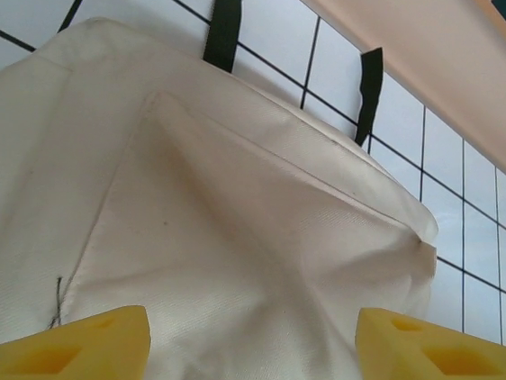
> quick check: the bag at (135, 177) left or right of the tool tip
left
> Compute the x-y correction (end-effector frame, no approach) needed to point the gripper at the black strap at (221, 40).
left: 26 millimeters and up: 55 millimeters
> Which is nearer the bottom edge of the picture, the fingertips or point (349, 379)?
point (349, 379)
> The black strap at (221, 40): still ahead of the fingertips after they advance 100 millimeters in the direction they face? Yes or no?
yes
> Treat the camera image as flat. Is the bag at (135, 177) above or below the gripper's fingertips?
above
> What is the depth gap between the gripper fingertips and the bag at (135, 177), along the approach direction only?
around 94 millimeters
